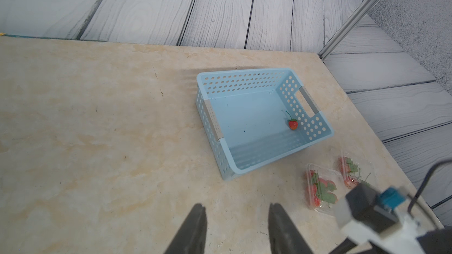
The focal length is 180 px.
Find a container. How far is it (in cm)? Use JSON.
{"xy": [327, 188], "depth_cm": 41.0}
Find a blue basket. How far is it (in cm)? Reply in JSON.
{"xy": [245, 99], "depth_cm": 49.2}
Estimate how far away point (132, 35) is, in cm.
46.3
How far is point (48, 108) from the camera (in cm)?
31.6
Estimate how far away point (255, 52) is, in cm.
64.3
